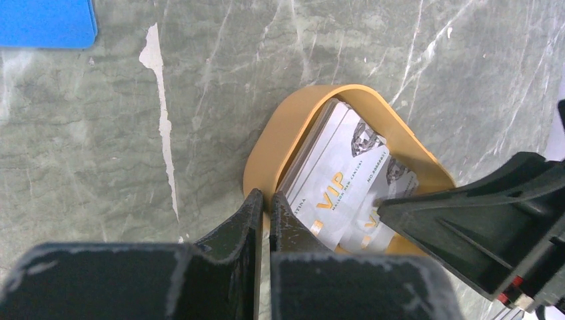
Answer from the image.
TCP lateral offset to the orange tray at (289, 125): Right 1 centimetre
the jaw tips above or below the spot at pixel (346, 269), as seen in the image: Above
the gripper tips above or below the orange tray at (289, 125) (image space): Below
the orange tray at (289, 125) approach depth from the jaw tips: 3 centimetres
